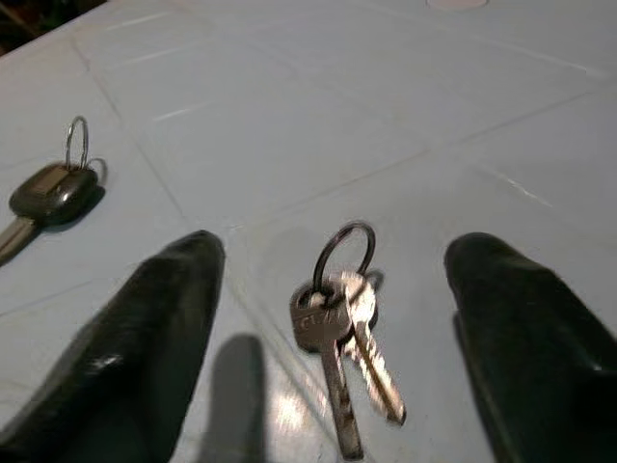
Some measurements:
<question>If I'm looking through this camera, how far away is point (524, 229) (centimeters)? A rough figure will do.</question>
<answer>about 14 cm</answer>
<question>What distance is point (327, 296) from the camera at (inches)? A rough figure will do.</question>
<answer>about 5 in</answer>
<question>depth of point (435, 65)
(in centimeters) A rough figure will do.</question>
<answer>about 25 cm</answer>
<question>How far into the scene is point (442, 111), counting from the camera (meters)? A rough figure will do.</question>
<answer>about 0.21 m</answer>
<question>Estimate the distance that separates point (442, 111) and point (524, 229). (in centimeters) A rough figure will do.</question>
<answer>about 9 cm</answer>
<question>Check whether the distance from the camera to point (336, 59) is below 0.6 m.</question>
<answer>yes</answer>
